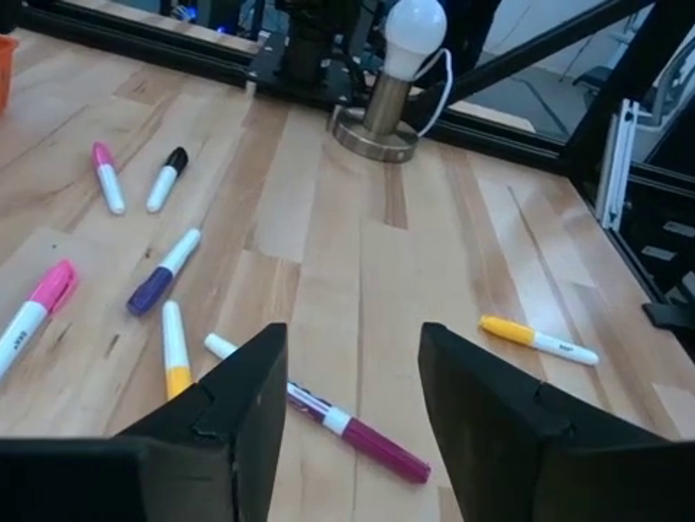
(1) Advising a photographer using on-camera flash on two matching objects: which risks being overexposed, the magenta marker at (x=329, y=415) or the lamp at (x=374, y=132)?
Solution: The magenta marker
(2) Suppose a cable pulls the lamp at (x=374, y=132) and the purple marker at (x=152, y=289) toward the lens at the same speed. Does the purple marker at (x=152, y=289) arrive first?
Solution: Yes
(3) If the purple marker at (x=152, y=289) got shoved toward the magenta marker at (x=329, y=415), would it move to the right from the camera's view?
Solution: Yes
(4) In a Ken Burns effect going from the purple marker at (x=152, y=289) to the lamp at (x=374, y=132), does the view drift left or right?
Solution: Right
